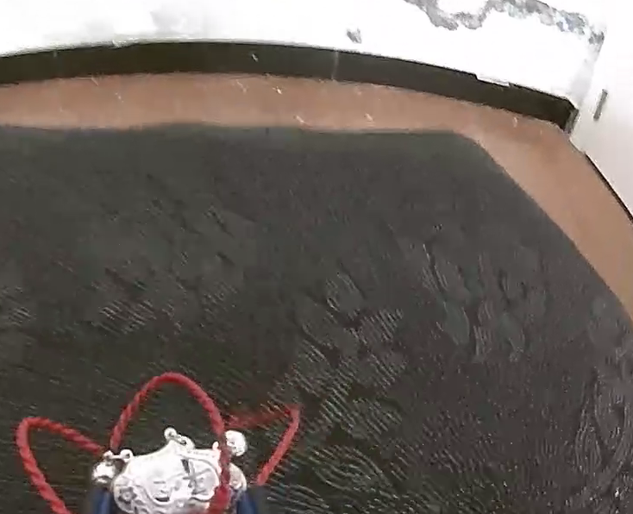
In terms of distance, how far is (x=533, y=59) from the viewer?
150.4cm

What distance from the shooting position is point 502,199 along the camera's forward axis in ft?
1.150

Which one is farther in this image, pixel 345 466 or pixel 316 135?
pixel 316 135

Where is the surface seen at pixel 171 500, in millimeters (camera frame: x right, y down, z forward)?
(-31, 53, 104)

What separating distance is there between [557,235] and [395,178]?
11.7 centimetres

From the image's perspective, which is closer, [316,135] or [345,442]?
[345,442]

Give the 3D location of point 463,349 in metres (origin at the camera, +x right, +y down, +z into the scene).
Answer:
(0.071, 0.040, 0.243)

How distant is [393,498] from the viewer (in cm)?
18.2

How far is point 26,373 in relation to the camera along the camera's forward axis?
191mm

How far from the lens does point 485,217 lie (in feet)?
1.077

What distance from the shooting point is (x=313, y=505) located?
17.4 cm

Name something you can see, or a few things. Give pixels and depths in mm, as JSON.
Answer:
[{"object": "silver pendant", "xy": [171, 492], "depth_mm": 106}]

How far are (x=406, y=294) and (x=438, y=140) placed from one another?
7.14 inches

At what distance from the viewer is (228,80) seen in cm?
143.9

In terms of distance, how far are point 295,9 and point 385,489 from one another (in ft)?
4.670

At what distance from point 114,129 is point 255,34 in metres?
1.194

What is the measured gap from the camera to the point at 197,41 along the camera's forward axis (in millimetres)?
1389

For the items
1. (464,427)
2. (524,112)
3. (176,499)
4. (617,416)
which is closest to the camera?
(176,499)
